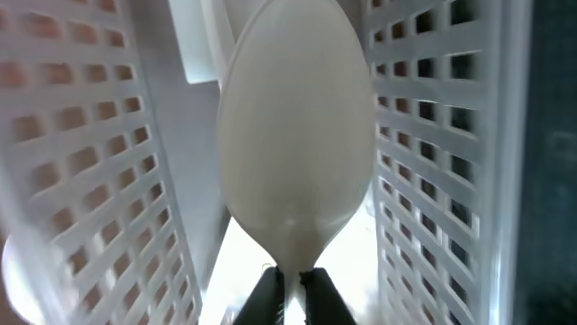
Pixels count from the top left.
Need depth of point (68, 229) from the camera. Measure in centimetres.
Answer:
Estimated at 9.2 cm.
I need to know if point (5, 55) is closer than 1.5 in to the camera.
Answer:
No
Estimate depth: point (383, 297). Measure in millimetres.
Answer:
It's roughly 185 mm from the lens.
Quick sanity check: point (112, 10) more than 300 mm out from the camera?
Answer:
No
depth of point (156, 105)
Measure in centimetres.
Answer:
Its depth is about 15.5 cm.
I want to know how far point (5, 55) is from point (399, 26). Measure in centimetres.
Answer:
It's about 11.7 cm.
